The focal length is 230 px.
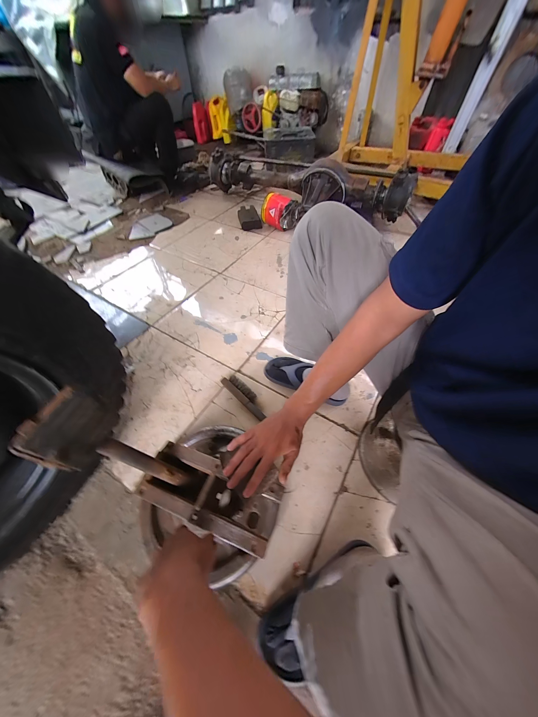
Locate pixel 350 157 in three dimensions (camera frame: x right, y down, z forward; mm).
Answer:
(574, -1409, 1641)

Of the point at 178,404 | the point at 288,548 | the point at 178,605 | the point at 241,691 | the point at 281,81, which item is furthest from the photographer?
the point at 281,81

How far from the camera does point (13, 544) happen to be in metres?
0.433

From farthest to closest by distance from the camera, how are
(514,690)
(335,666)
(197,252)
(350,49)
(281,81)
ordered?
1. (281,81)
2. (350,49)
3. (197,252)
4. (335,666)
5. (514,690)

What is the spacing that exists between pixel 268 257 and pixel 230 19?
1.742 metres

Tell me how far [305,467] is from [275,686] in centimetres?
45.3

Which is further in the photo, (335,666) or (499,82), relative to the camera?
(499,82)

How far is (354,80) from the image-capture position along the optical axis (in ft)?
4.247

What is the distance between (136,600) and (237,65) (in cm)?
305.0

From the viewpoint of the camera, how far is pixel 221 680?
131 millimetres

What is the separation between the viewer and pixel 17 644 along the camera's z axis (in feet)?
1.343

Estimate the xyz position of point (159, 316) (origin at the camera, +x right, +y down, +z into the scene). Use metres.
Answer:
(-0.425, -0.162, 0.909)

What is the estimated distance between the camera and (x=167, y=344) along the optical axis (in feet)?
2.713

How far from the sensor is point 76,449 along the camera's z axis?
30.3 centimetres

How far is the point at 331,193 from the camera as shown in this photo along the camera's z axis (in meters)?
1.234

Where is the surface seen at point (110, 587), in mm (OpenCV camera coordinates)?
(-308, 446, 456)

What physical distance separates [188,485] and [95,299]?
0.900 metres

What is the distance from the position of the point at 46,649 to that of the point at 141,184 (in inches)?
76.43

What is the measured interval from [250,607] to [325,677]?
0.310m

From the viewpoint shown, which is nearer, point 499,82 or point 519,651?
point 519,651

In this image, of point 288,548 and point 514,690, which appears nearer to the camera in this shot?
point 514,690

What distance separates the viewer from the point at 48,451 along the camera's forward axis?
27.7cm

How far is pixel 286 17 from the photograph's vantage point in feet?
5.097
